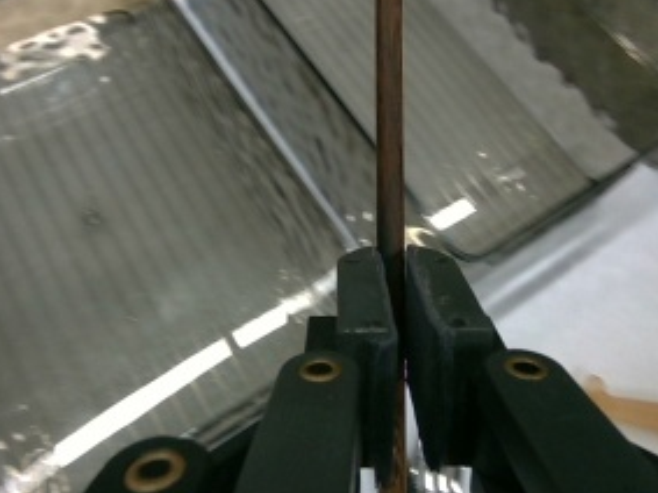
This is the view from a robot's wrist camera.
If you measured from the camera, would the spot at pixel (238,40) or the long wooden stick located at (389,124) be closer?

the long wooden stick located at (389,124)

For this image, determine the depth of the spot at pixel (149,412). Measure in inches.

about 9 inches

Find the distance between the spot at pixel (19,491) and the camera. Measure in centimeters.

about 20 centimeters

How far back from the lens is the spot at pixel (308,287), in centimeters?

about 25 centimeters

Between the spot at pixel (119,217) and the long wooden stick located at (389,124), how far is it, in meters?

about 0.21 meters

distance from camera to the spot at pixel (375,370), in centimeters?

about 7 centimeters

